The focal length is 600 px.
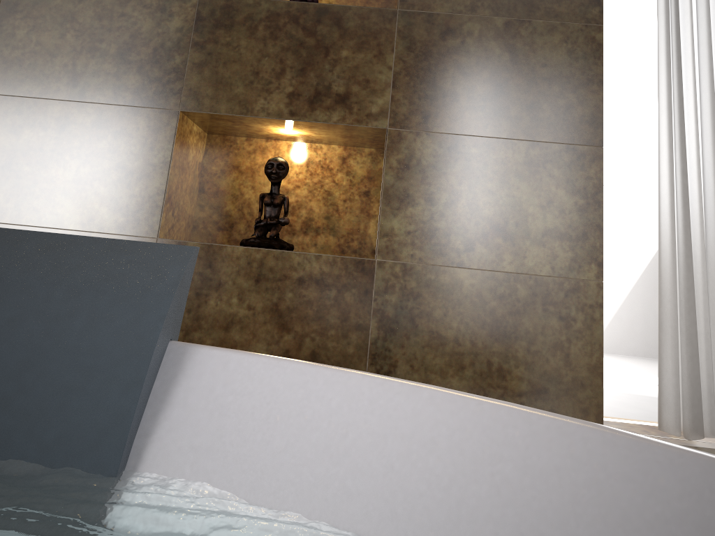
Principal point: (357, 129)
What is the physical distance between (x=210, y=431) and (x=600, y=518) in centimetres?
41

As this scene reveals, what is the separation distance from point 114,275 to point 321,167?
3.80 feet

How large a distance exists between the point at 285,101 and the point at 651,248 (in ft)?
10.6

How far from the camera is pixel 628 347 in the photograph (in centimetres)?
383

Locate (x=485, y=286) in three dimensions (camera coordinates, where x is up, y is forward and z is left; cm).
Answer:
(-41, 156, -33)

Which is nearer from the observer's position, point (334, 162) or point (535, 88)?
point (535, 88)

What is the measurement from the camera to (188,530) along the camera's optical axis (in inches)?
20.7

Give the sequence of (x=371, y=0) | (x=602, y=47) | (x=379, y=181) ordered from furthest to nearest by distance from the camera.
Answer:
(x=371, y=0), (x=379, y=181), (x=602, y=47)

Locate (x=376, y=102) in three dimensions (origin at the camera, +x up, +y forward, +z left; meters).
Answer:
(0.07, 1.69, -0.05)

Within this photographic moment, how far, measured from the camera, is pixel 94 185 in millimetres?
1652

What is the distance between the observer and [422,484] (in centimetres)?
55

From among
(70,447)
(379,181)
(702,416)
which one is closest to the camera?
(70,447)

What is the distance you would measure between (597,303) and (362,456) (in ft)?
3.73

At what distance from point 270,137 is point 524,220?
820 millimetres

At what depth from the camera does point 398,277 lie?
5.16 ft

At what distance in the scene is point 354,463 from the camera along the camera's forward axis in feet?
1.94

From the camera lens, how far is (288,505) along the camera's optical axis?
59 centimetres

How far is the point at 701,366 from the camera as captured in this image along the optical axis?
1454 millimetres

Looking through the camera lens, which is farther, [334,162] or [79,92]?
[334,162]

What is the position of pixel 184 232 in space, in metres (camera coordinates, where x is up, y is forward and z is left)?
(-0.31, 1.83, 0.52)

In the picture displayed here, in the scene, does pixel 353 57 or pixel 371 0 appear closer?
pixel 353 57

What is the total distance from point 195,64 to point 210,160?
37 cm

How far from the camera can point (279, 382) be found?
69 centimetres
